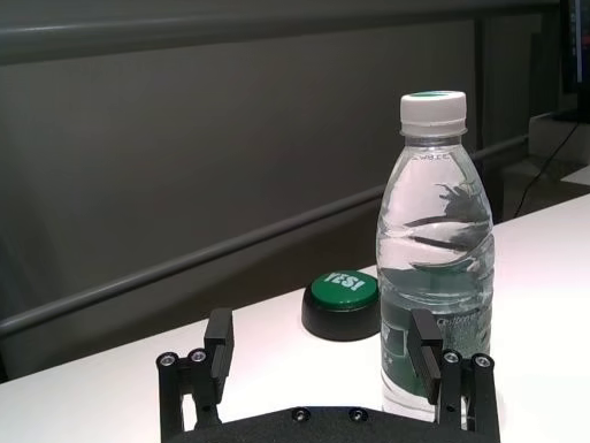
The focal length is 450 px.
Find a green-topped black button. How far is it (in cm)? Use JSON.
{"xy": [341, 310], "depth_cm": 40.8}
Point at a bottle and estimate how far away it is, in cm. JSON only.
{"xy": [435, 220], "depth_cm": 22.3}
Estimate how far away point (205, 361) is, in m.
0.144
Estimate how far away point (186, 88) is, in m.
0.853
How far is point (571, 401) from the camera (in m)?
0.316
